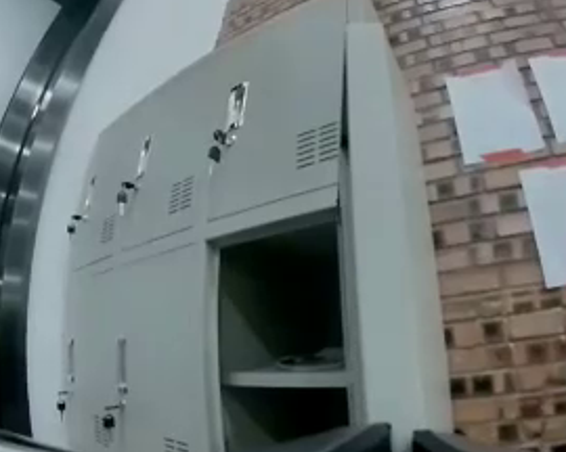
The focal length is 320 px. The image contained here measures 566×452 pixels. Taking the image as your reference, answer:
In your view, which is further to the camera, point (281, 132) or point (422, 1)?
point (422, 1)

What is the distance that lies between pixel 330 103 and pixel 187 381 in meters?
0.47

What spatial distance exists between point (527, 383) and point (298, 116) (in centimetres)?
68.8

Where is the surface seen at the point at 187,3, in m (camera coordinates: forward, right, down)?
(1.555, -0.554, -1.127)

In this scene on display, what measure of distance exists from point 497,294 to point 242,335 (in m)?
0.54

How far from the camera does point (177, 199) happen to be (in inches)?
24.13

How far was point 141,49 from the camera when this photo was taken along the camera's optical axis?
4.212 feet

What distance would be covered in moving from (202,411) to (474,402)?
545 mm

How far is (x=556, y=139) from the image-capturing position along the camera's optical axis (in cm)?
56.7

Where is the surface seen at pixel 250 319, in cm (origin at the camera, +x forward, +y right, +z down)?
(57.8, -6.3, 16.6)

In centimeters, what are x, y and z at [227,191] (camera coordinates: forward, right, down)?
(52.9, -8.8, -5.5)

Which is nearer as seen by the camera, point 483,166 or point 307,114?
point 307,114

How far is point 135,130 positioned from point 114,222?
245 mm

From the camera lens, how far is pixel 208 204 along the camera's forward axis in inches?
21.65

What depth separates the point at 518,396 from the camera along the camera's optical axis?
1.561ft

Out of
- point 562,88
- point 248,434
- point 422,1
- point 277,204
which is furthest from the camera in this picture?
point 422,1

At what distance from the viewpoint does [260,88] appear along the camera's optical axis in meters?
0.57

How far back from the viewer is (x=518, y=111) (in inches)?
25.31

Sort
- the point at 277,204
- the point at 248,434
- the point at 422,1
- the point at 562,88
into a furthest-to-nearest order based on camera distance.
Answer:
the point at 422,1 > the point at 562,88 > the point at 248,434 > the point at 277,204

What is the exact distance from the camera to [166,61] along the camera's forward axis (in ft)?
4.55

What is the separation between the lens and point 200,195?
1.875ft

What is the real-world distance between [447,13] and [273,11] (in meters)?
0.89

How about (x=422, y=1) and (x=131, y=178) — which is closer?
(x=131, y=178)
